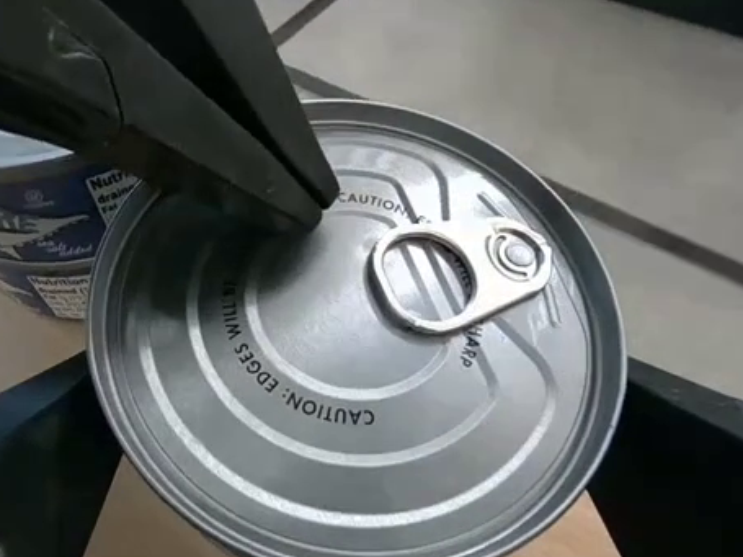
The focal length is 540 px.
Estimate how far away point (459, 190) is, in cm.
10.0
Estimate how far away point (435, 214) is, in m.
0.10
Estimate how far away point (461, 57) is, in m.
1.64
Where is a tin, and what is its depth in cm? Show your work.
Location: (360, 373)
Opposite edges: (88, 331), (621, 337)
Span in pixels = √((621 - 88)² + (337 - 331)²) = 533 px
Real span ≈ 8.6 cm
Distance from the camera = focal length × real span / span in pixels = 540 × 8.6 / 533 = 8.7 cm
